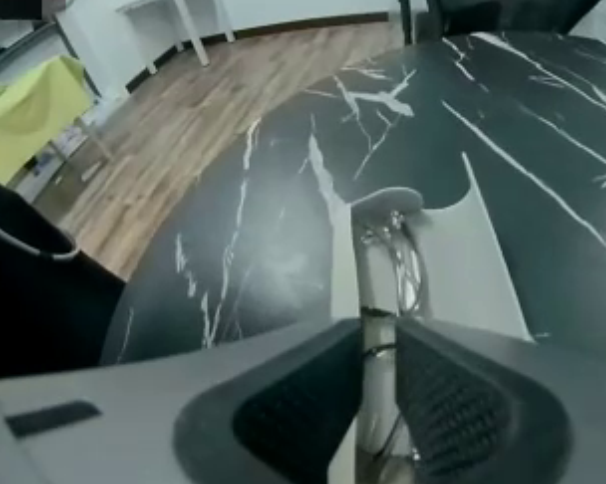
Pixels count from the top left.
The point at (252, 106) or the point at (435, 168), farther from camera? The point at (252, 106) is deeper.
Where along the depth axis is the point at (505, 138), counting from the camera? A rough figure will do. Estimated at 0.21 m.
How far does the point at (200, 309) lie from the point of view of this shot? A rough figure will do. Around 0.21 m.
